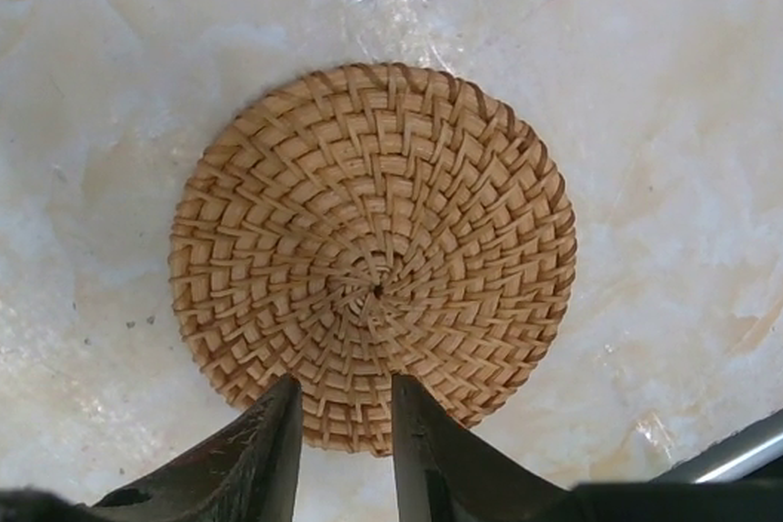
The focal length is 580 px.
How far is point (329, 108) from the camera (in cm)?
13.7
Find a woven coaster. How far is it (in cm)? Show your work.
Position in the image: (374, 227)
Edges: (195, 169), (551, 340)
Apparent size = √((551 - 195)² + (340 - 169)²) = 395 px
Real size ≈ 10.6 cm
Distance = focal length × real size / apparent size = 580 × 10.6 / 395 = 15.6 cm
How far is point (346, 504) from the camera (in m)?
0.185
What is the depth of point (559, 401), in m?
0.180
